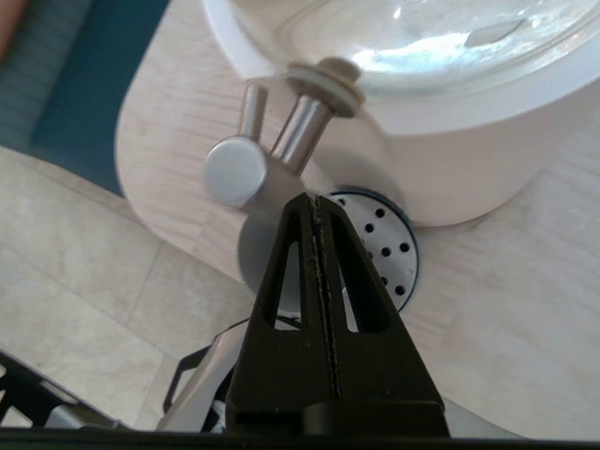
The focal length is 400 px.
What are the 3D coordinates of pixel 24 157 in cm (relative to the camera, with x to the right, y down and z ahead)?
(-123.6, -30.2, 170.3)

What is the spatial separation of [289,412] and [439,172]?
165mm

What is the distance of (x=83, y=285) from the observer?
1474 millimetres

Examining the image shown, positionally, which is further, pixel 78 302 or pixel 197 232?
pixel 78 302

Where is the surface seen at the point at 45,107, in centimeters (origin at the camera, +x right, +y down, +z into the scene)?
(-66.5, -30.7, 100.0)

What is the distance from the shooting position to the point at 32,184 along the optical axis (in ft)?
5.44

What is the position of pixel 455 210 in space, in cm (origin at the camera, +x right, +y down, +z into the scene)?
(11.3, -1.1, 30.0)

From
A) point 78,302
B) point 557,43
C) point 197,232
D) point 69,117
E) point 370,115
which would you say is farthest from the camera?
point 78,302

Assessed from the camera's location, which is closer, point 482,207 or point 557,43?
point 557,43

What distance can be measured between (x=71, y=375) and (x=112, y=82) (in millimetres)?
1116

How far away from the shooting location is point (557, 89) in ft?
0.45

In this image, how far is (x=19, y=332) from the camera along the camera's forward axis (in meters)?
1.56

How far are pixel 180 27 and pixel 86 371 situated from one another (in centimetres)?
136.5

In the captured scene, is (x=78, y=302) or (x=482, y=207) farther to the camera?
(x=78, y=302)

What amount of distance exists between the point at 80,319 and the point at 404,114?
5.288 ft

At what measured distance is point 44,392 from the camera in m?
0.55

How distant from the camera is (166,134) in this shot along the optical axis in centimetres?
48.1

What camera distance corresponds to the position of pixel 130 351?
4.456 feet

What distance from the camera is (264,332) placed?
81 millimetres

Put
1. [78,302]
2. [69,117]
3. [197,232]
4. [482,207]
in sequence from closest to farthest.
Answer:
[482,207] → [197,232] → [69,117] → [78,302]

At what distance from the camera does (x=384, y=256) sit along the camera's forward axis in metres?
0.32

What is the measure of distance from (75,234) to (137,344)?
530 millimetres

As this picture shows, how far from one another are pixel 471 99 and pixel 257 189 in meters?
0.08
